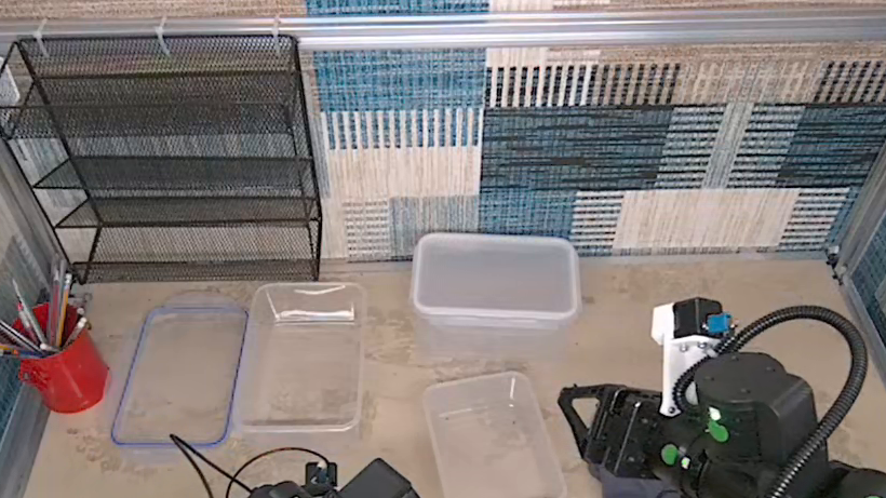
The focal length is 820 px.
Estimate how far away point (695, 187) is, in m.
1.181
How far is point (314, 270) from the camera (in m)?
1.107
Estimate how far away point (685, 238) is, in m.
1.241
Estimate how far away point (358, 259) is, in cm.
126.2
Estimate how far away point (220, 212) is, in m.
1.181
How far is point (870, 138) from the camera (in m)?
1.113
